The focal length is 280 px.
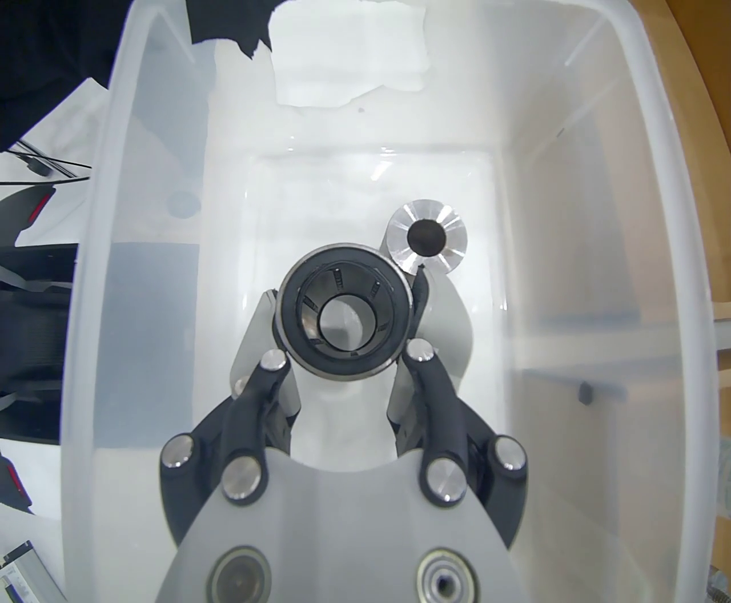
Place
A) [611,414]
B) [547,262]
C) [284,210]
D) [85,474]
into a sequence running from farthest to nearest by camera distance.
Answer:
[284,210]
[547,262]
[611,414]
[85,474]

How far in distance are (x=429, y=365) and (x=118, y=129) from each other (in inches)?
5.04

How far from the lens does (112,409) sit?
84 millimetres

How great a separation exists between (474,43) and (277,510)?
0.591 ft

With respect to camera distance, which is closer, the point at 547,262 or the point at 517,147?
the point at 547,262

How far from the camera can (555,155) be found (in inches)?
5.16

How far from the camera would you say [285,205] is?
0.182 meters

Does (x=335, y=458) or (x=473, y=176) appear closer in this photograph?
(x=335, y=458)

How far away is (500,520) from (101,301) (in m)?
0.119

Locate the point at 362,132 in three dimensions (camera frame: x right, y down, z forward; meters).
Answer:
(0.004, -0.100, 0.172)

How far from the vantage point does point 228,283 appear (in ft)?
0.573

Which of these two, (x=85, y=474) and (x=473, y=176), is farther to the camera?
(x=473, y=176)

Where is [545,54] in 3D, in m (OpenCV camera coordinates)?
(0.088, -0.109, 0.117)

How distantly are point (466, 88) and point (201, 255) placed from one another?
0.183m

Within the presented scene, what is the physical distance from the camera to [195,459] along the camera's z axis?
65mm

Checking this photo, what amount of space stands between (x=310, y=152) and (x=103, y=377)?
167mm

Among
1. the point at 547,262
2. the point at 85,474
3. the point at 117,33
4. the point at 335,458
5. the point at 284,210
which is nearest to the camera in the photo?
the point at 85,474

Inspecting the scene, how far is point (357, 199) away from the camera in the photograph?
0.598 feet

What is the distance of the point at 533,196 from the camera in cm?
15.1

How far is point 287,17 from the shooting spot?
0.105 metres

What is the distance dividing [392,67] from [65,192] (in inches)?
23.40

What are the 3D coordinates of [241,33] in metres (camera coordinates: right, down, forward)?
(-0.049, -0.110, 0.110)

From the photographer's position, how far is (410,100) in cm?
14.8
